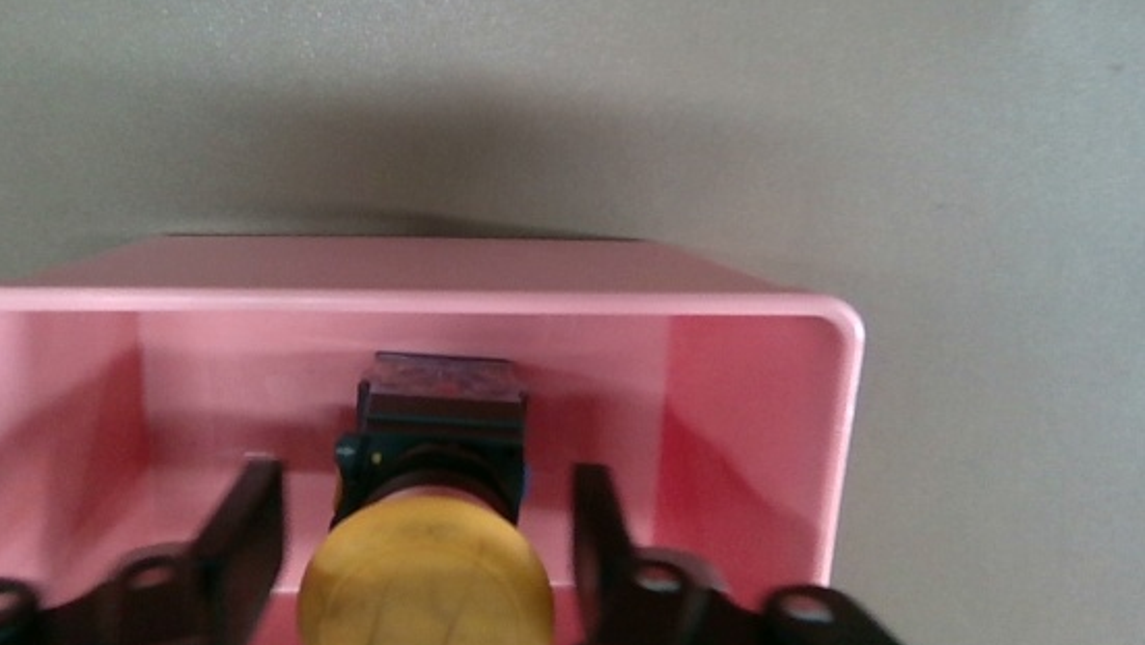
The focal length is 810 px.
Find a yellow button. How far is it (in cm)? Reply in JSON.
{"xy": [424, 604], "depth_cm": 11.6}
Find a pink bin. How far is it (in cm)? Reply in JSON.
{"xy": [96, 393], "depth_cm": 16.4}
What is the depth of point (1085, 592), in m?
0.227
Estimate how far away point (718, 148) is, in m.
0.193
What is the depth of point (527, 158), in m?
0.190
